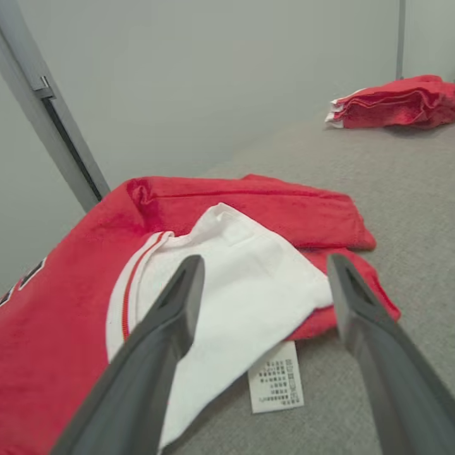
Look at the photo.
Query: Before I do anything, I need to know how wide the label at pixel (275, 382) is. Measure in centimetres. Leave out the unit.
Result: 2.6
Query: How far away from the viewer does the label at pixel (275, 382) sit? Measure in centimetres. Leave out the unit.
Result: 15.0
